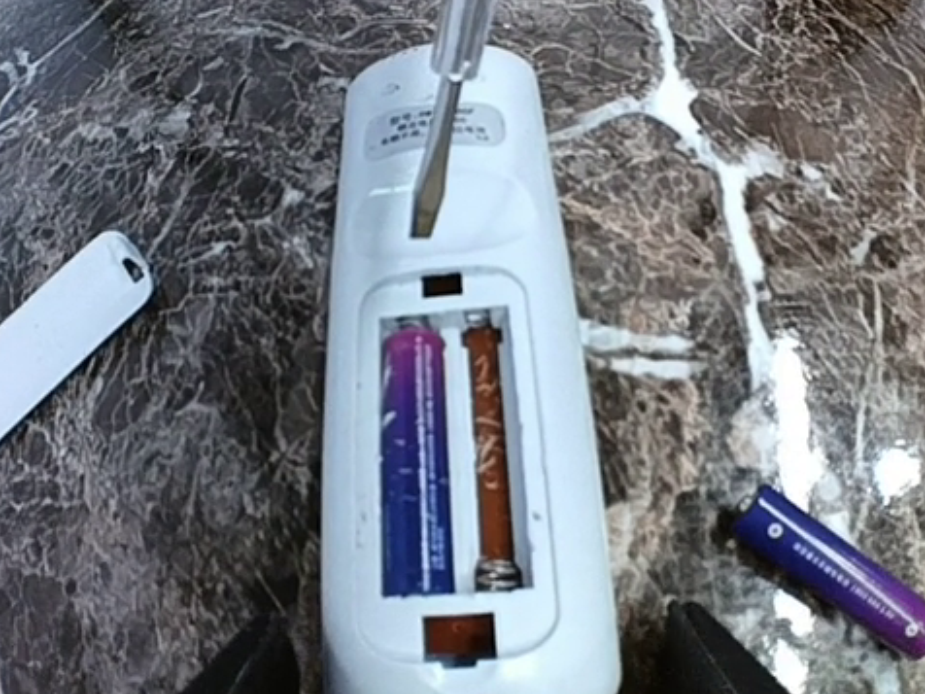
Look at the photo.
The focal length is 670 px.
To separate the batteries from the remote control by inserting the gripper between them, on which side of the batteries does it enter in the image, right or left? Left.
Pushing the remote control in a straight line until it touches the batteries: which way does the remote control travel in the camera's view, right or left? Right.
